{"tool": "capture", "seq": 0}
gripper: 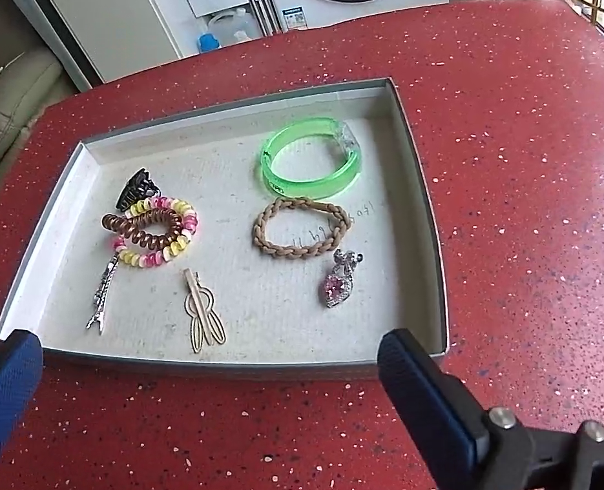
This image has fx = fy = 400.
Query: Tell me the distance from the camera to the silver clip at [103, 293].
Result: Approximately 257 millimetres.
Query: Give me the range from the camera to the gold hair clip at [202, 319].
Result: That's 237 millimetres.
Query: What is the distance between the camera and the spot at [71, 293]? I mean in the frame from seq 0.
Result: It's roughly 271 millimetres from the lens.
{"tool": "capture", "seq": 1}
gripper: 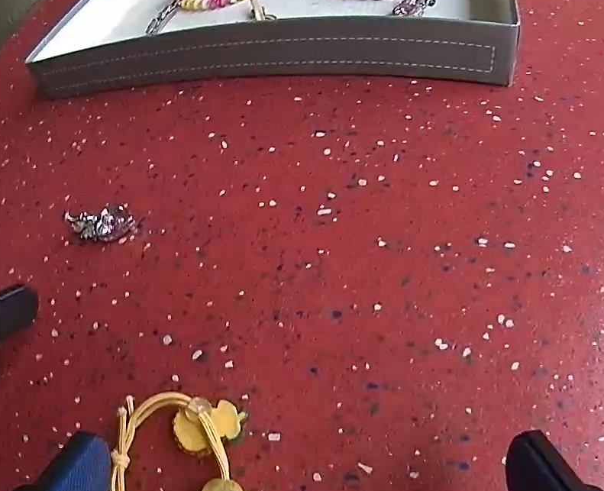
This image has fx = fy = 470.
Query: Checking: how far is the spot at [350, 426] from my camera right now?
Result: I'd say 139 millimetres.
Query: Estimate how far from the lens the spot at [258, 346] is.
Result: The camera is 160 millimetres from the spot at [258, 346].
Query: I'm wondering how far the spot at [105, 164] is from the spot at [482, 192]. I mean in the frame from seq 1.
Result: Just about 185 millimetres.
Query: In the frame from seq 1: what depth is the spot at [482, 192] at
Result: I'd estimate 178 millimetres.
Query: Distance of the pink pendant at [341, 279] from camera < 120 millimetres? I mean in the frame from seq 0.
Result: no
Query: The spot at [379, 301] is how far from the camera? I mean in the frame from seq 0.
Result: About 224 millimetres.
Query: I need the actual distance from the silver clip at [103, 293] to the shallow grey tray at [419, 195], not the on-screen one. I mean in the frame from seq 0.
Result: Around 222 millimetres, point to point.
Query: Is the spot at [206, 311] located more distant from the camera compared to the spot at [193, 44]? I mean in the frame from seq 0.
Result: no
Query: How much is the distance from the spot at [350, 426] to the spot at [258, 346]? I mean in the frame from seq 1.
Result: About 43 millimetres.
